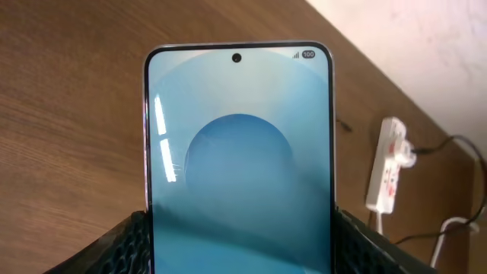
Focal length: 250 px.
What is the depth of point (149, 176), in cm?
9.3
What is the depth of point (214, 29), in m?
0.37
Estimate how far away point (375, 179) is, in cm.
50.7
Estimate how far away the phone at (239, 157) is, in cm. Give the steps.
Real span ≈ 7.0 cm
Edges: (145, 157), (333, 157)
Span in the image = 333 - 145 = 188 px
Depth = focal length × real span / span in the image = 250 × 7.0 / 188 = 9.3 cm
